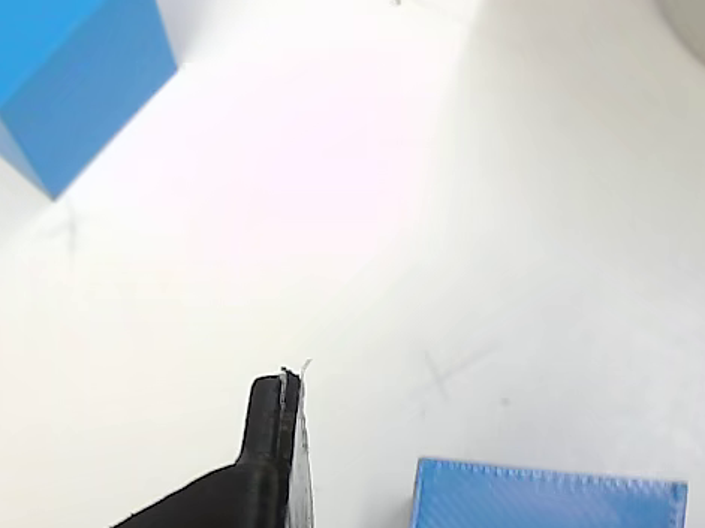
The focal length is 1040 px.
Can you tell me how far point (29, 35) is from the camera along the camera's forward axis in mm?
219

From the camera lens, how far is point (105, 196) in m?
0.26

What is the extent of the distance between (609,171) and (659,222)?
0.060 feet

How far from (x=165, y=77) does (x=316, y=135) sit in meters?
0.04

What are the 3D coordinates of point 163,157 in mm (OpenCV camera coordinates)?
(-49, -27, 262)

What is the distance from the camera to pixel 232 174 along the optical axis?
260 mm

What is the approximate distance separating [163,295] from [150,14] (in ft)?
0.23

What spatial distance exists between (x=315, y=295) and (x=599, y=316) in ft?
0.22

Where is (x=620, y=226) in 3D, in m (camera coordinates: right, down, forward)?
(0.066, -0.009, 0.251)

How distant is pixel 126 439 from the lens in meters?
0.23

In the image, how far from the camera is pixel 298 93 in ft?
0.88

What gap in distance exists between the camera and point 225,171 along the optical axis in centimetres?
26.0

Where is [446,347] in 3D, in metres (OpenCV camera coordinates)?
(0.022, 0.020, 0.241)

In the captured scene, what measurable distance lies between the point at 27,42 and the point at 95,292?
0.213 ft

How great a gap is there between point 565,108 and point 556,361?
0.07 m

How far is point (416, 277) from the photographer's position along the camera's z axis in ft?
0.81

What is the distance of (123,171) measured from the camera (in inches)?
10.28

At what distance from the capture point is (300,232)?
253mm
